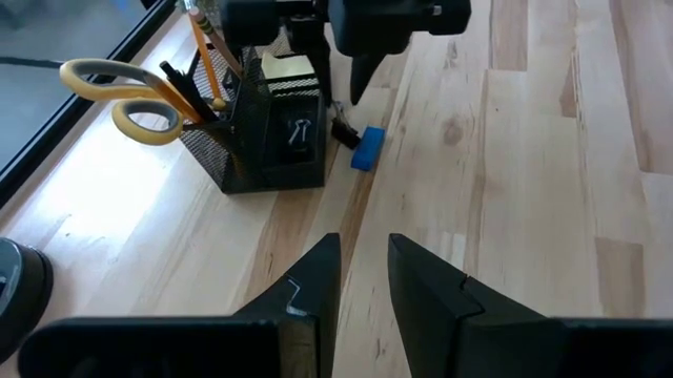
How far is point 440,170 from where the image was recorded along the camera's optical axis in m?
0.32

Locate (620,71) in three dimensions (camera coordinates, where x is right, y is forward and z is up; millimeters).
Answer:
(293, 350, 125)

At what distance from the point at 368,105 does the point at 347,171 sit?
0.09 meters

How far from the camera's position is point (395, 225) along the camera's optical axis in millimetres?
298

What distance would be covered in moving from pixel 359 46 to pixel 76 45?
309.9 cm

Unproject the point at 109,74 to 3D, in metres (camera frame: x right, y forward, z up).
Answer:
(-0.138, 0.203, 0.071)

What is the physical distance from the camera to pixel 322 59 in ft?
0.85

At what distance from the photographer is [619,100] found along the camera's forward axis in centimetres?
33.1

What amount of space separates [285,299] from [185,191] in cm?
32.9

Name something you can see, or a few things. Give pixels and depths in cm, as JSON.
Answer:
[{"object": "orange pencil", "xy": [202, 51], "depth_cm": 29.3}]

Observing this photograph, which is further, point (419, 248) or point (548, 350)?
point (419, 248)

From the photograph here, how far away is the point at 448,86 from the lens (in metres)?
0.38

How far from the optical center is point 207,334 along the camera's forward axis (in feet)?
0.11

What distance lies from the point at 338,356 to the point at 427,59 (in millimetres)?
339

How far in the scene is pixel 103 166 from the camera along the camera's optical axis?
396 millimetres

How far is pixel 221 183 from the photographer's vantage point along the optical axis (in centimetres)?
33.2

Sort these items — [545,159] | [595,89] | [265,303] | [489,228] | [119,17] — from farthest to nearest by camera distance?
[119,17], [595,89], [545,159], [489,228], [265,303]

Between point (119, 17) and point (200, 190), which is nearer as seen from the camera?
point (200, 190)
